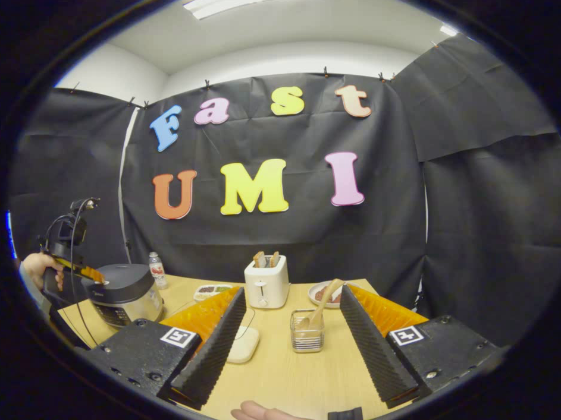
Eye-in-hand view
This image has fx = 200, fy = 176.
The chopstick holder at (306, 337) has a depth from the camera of 12.8 inches.
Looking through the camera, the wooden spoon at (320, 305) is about 15.3 inches away.
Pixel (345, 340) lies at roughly 13.8 inches from the camera.
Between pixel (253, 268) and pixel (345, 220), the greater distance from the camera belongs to pixel (345, 220).
